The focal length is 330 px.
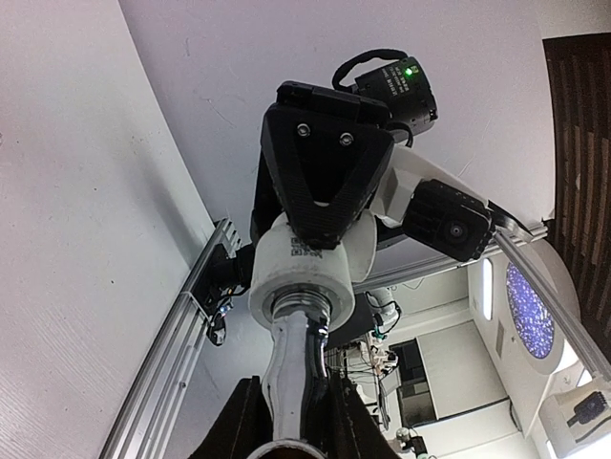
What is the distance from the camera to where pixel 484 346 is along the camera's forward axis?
4.886 m

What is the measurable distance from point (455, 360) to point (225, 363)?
563.7 centimetres

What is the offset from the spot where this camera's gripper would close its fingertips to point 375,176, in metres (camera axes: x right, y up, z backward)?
(0.034, 0.073, -0.046)

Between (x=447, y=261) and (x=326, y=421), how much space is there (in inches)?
34.63

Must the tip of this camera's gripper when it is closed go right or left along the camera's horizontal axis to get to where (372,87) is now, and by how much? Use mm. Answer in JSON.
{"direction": "right", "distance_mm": 57}

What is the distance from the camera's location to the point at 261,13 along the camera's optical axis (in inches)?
24.13

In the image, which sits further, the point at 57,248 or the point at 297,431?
the point at 57,248

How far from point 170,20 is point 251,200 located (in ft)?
1.622

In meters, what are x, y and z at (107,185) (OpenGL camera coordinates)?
(-0.312, 0.062, -0.470)

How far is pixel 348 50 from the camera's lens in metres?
0.641

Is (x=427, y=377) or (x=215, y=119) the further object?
(x=427, y=377)

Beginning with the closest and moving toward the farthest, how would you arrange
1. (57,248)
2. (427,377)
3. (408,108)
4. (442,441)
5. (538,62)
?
(408,108), (57,248), (538,62), (442,441), (427,377)

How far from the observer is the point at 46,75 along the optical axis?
35.8 cm

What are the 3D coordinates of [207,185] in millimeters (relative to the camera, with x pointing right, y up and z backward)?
(-228, 99, -805)

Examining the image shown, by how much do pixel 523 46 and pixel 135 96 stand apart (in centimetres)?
91.2

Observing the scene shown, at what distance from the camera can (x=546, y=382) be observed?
2.755 m

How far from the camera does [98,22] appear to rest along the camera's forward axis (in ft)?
1.609

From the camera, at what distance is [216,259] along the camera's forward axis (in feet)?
2.416

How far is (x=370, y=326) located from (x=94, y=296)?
1.658 meters

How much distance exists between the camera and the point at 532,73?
608 millimetres

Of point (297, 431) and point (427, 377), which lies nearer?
point (297, 431)

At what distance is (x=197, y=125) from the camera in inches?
28.97

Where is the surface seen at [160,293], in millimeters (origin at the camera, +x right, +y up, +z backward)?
(-243, -123, -538)

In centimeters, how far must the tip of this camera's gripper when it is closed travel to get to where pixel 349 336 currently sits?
178.1

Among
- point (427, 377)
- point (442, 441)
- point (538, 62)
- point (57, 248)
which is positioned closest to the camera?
point (57, 248)

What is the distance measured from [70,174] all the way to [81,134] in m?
0.079

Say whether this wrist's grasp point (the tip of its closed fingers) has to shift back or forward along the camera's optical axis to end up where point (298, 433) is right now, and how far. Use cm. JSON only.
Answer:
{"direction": "back", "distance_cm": 2.8}
